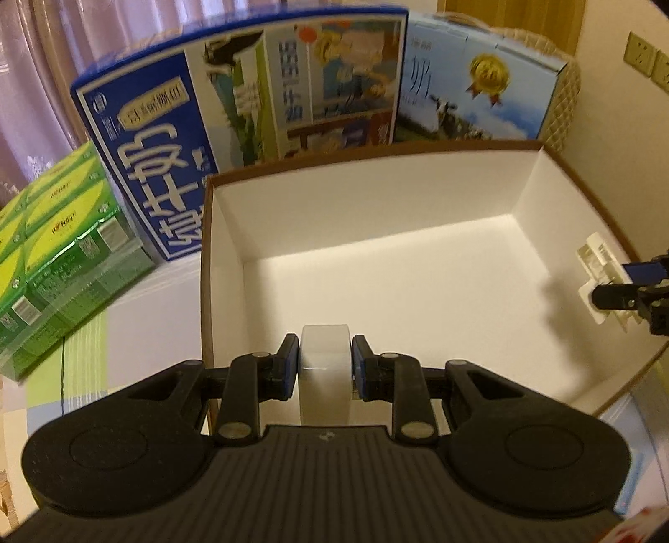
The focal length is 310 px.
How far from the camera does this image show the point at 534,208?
30.8 centimetres

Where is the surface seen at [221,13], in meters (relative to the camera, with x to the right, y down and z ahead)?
(-0.364, -0.875, 0.765)

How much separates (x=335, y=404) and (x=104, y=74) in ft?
0.853

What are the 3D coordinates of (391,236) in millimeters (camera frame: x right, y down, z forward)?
(71, -33, 336)

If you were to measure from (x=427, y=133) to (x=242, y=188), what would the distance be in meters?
0.266

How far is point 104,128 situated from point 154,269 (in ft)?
0.593

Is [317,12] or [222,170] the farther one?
[222,170]

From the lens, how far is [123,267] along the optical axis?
282 mm

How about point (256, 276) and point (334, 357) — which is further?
point (256, 276)

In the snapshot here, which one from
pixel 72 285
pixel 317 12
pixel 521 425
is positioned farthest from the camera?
pixel 72 285

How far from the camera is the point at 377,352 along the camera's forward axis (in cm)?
26.3

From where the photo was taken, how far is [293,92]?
0.763ft

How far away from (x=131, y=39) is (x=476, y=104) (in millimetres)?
1165

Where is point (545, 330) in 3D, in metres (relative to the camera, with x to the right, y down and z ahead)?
(0.228, 0.067, 0.262)

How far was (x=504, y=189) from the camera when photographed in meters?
0.310

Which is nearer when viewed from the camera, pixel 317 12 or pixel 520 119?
pixel 317 12

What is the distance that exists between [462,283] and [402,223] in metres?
0.090

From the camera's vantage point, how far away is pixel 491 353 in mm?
255

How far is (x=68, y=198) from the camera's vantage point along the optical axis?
263mm

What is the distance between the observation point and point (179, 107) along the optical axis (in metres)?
0.202

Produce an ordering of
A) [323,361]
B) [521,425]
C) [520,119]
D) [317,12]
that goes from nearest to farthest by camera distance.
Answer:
[521,425], [323,361], [317,12], [520,119]

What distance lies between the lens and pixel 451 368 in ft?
0.297

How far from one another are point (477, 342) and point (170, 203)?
0.320 meters
